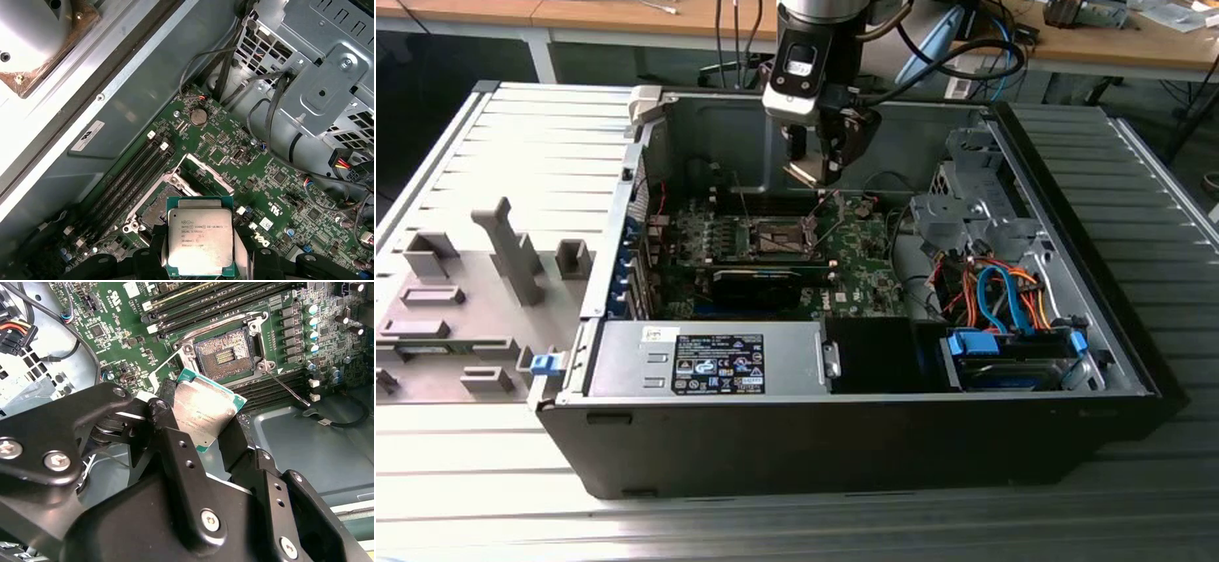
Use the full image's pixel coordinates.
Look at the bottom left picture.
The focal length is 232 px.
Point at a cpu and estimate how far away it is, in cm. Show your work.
Position in the image: (202, 414)
Edge pixels: (176, 386), (224, 426)
Size in the image = √((224 - 176)² + (426 - 386)²) = 62 px
Physical size ≈ 4.1 cm
Distance from the camera = focal length · physical size / size in the image = 232 · 4.1 / 62 = 15.3 cm
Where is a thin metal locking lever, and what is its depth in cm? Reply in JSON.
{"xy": [286, 387], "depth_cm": 23.8}
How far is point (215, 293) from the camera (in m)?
0.220
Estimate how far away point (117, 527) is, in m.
0.058
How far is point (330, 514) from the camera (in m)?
0.094
